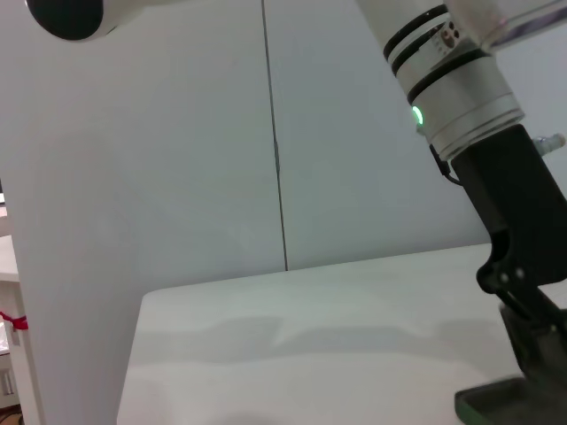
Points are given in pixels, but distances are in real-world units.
point-to-point distance the spot at pixel column 201, row 15–the spot at pixel column 438, row 224: 52.9 centimetres
depth of the spot at pixel column 438, row 224: 95.7 centimetres
camera depth of the spot at pixel column 281, row 127: 85.7 centimetres
the spot at pixel column 111, row 370 distance from lens: 87.1 centimetres
camera-nearest of the spot at pixel column 131, row 275 and the spot at pixel column 554, row 247: the spot at pixel column 554, row 247
